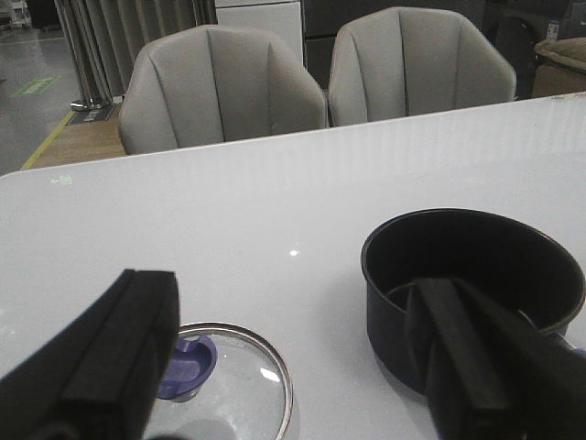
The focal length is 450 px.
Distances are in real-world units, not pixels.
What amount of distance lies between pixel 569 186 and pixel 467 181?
136 millimetres

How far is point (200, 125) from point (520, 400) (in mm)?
1123

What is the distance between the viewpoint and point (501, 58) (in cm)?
113.0

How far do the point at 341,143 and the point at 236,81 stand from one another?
16.64 inches

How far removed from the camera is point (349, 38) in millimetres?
1158

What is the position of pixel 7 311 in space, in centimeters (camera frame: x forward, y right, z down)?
(49.6, -31.3, 12.2)

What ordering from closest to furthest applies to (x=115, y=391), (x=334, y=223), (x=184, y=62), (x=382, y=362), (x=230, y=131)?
1. (x=115, y=391)
2. (x=382, y=362)
3. (x=334, y=223)
4. (x=184, y=62)
5. (x=230, y=131)

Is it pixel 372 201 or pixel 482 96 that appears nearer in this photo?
pixel 372 201

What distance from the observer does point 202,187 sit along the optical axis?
0.725m

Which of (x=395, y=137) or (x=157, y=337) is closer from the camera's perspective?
(x=157, y=337)

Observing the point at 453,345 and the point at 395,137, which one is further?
the point at 395,137

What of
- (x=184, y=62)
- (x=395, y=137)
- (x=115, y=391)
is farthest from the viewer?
(x=184, y=62)

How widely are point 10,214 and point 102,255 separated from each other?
0.219m

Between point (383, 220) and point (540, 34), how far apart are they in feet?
5.725

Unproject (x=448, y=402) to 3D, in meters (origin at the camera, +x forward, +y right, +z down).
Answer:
(0.084, 0.029, 0.037)

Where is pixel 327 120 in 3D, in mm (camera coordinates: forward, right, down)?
(1110, 83, -195)

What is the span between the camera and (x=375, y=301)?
14.08 inches

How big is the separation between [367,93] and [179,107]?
48.4 cm

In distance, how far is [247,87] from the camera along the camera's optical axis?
113.6 centimetres

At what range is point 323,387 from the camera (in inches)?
14.99

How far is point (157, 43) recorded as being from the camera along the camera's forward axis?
3.613 ft

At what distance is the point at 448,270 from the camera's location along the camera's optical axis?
46.9cm

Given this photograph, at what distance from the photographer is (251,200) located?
67.8 centimetres
